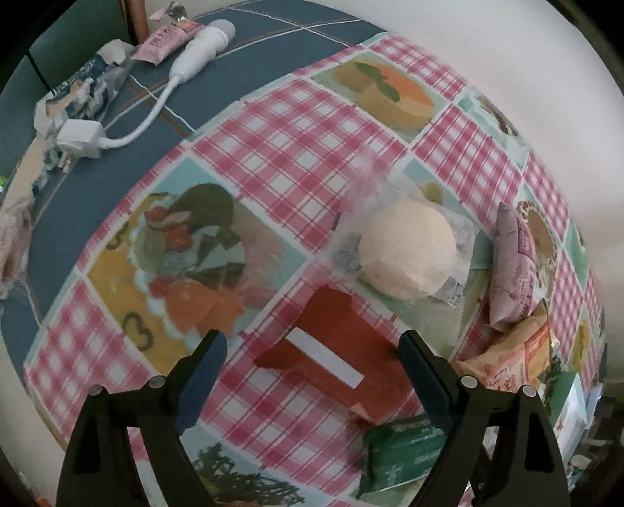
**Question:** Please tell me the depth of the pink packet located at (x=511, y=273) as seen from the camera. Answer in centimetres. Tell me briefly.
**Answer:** Looks like 12.8 centimeters.

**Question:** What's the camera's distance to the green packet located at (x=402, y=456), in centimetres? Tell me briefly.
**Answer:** 10.0 centimeters, roughly.

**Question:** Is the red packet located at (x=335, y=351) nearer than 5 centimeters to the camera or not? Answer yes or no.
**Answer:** no

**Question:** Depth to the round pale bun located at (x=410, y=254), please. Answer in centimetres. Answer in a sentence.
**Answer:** Its depth is about 10.7 centimeters.

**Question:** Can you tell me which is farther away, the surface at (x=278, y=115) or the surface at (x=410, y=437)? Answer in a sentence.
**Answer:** The surface at (x=278, y=115) is the farther one.

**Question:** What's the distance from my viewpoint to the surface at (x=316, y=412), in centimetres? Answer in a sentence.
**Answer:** I'd say 12.2 centimeters.

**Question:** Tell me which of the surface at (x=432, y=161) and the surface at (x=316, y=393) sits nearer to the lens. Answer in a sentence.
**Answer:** The surface at (x=316, y=393) sits closer.

